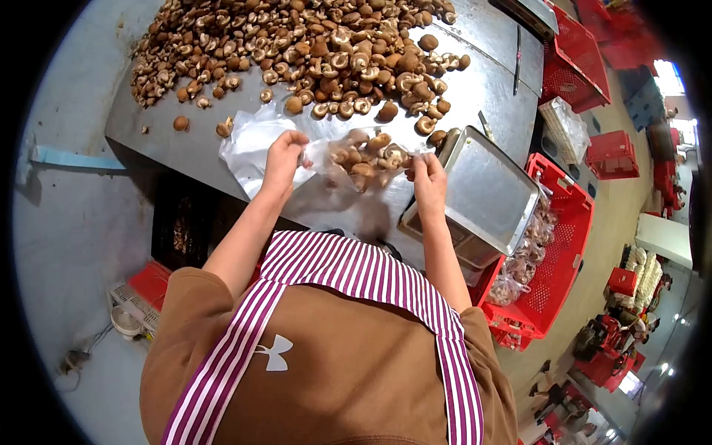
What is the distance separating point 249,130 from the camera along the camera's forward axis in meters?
0.522

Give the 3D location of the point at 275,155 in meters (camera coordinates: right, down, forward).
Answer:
(-0.144, -0.111, 0.352)

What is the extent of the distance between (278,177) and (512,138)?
0.729 m

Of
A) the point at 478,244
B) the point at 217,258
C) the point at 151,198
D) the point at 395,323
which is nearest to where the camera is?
the point at 395,323

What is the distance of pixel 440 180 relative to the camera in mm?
389

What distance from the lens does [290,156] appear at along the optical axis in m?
0.359

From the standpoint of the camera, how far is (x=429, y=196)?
0.381 meters

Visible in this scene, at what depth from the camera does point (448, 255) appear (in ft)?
1.267

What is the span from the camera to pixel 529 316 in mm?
702

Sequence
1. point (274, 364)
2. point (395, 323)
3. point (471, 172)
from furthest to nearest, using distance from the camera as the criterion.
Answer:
point (471, 172) > point (395, 323) > point (274, 364)

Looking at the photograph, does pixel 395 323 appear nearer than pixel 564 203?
Yes

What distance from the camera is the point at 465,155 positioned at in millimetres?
510

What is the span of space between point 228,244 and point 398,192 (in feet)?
1.471

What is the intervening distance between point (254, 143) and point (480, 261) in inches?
28.87

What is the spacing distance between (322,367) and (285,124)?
1.825 ft

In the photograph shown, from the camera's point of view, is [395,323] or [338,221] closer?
[395,323]

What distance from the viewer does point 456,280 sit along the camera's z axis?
0.384 metres

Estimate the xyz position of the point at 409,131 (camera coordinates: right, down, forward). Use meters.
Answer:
(0.134, -0.253, 0.592)

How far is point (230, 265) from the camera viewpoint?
324 millimetres

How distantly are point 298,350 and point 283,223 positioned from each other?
1.490 ft

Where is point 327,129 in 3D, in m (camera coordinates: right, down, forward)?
(-0.092, -0.252, 0.579)

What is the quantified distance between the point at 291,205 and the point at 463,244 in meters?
0.493

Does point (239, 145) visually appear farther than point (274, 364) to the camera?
Yes
